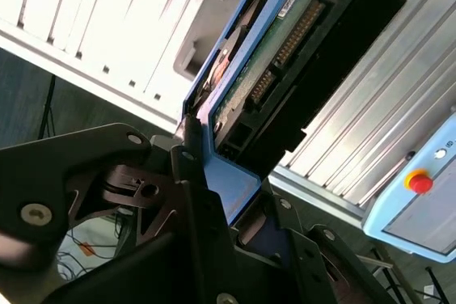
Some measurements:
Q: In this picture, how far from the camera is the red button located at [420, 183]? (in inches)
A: About 18.6 in
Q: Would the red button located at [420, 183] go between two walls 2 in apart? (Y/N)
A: Y
